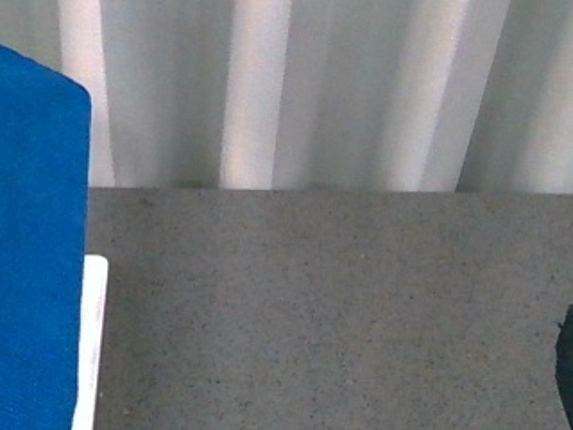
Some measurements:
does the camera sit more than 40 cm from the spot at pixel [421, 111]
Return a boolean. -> True
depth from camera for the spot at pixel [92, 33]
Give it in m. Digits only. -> 0.56
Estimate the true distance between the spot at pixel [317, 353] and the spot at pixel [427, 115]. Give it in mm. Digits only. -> 263
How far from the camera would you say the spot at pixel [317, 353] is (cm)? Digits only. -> 51
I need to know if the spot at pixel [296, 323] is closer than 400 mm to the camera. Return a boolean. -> False
